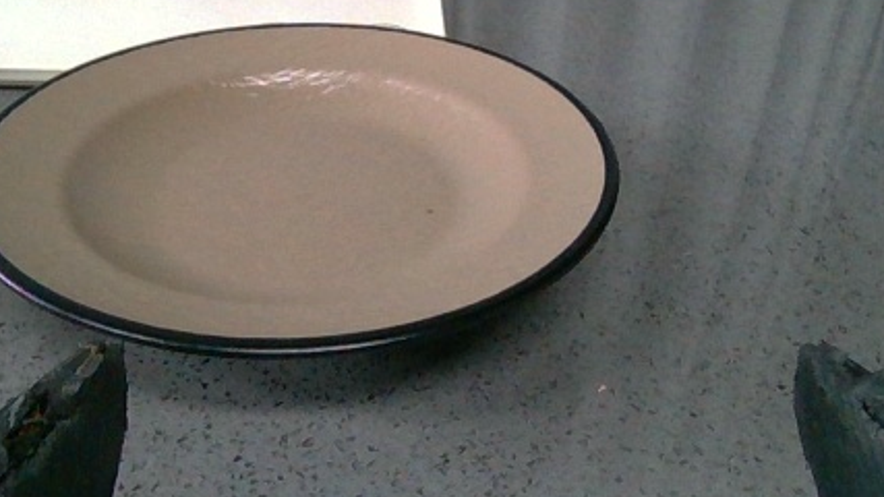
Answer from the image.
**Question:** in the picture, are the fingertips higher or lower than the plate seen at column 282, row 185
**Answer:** lower

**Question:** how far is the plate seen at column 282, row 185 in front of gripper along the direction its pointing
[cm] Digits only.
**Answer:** 20.5

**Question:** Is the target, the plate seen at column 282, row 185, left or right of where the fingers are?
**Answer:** left

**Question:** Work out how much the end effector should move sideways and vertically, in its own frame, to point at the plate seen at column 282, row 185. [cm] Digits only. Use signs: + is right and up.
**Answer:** (-4.5, -9.4)

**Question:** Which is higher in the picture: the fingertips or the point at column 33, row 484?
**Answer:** the fingertips

